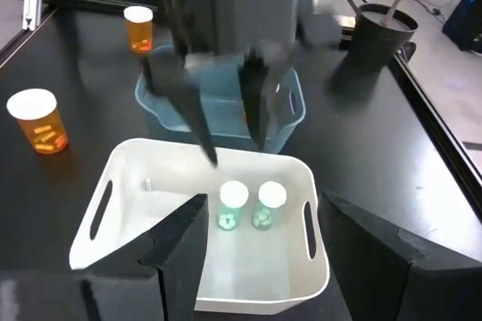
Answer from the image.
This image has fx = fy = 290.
### Held up as a printed transparency and seen from its reverse side, which side of the small teal bottle at pixel (272, 196) would the white cap at pixel (32, 103) be on, right or left?
A. left B. right
B.

### Suppose the left side of the image were blacked out. Would the white cap at pixel (32, 103) be hidden?
A. yes B. no
A.

